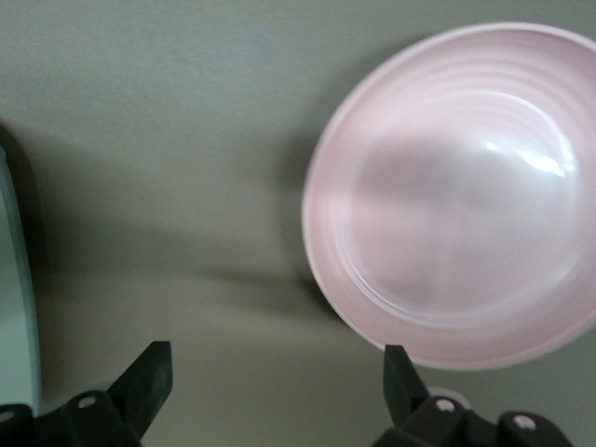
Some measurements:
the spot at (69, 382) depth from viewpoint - 0.27 metres.
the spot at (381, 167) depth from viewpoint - 0.22 metres.
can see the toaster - No.
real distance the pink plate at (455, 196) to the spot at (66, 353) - 0.30 metres.
